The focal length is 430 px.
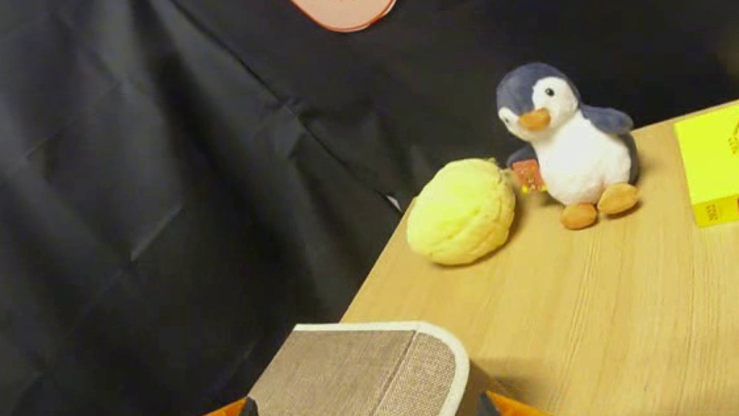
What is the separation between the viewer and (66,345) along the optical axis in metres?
0.69

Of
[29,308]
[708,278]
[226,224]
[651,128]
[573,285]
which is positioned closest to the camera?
[708,278]

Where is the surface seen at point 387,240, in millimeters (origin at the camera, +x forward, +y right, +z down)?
(1143, 47, 98)

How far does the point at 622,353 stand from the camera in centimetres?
32.4

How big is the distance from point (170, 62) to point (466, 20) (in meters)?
0.76

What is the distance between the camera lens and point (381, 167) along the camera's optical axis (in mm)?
1101

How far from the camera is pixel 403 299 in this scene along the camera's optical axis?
658mm

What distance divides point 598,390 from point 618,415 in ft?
0.12

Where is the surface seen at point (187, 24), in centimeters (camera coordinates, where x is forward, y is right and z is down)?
(101.4, -49.6, -58.5)

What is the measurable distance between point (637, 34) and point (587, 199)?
1.070 ft

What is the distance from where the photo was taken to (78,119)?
840mm

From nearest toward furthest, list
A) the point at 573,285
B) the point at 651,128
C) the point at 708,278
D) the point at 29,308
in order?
the point at 708,278, the point at 573,285, the point at 651,128, the point at 29,308

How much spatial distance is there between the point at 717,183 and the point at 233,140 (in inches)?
39.33

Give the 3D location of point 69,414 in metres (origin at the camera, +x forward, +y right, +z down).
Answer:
(0.633, -0.624, 0.480)

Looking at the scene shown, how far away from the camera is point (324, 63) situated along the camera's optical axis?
96.2 cm

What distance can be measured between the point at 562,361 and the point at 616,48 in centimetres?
54.1

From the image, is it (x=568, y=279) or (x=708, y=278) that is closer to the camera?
(x=708, y=278)

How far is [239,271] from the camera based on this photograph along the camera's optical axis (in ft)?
3.14

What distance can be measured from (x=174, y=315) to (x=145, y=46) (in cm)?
78.6

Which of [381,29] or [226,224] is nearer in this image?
[381,29]

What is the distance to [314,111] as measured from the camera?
107.8 centimetres

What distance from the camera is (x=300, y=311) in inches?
39.96

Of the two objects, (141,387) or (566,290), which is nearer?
(566,290)
